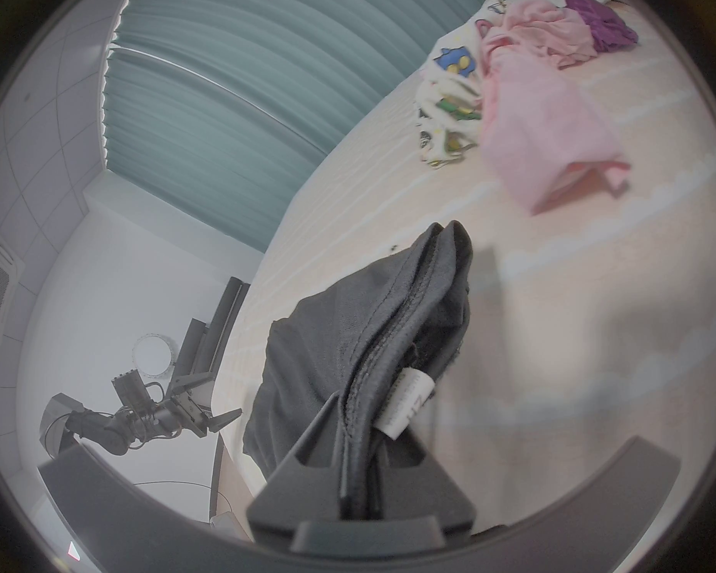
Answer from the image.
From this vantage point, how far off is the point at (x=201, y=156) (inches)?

51.9 inches.

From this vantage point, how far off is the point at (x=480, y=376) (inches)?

3.5 inches.

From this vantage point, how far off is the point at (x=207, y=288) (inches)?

80.7 inches.

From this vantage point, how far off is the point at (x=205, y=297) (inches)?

79.1 inches.

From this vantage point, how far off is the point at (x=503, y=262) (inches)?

4.2 inches.

